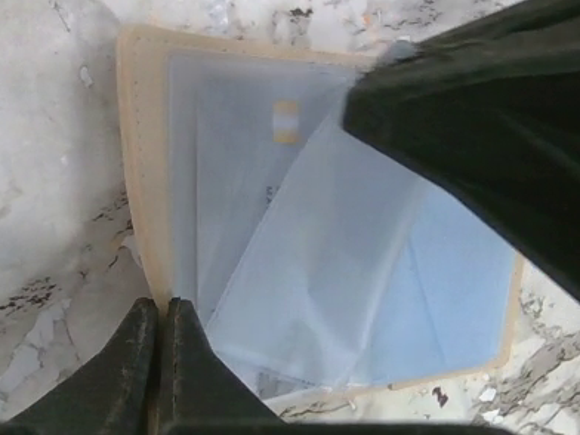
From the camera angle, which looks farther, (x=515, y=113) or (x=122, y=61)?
(x=122, y=61)

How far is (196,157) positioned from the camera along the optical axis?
161 mm

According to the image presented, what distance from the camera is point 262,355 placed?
18.2cm

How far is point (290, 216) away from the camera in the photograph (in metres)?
0.179

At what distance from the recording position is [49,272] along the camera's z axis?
0.484 feet

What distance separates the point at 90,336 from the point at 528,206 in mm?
104

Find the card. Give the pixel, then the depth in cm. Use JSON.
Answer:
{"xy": [332, 270], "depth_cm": 19.0}

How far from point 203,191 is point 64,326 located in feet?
0.160

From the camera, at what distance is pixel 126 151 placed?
151 mm

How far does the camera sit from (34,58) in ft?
0.454

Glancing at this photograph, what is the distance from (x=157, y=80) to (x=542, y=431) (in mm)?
218

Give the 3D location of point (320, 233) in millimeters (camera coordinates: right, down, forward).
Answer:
(8, 5, 186)

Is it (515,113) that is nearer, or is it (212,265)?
(515,113)

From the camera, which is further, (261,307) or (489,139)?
(261,307)

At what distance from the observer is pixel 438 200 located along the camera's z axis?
211 millimetres

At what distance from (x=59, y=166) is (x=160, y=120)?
27 millimetres

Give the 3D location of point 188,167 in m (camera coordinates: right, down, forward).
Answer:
(-0.026, -0.012, 0.160)

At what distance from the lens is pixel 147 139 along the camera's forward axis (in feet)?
0.502
